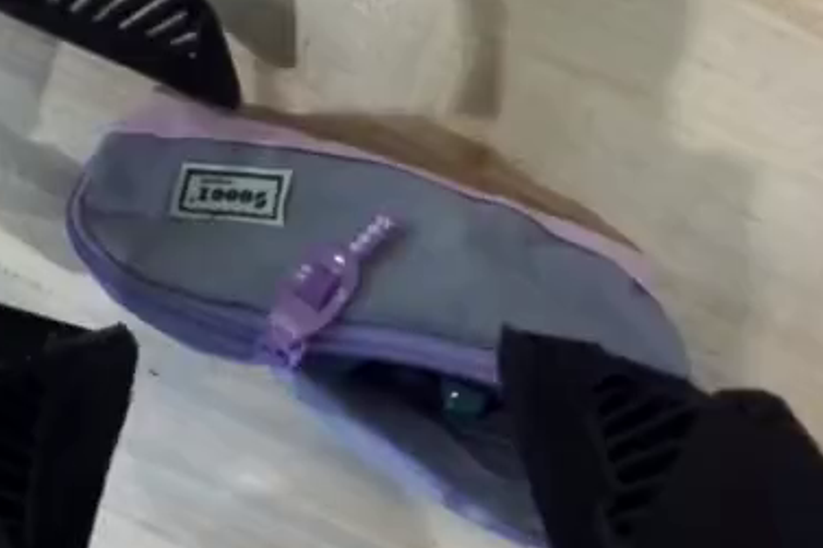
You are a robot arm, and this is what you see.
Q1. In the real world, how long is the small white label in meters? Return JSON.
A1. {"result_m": 0.038}

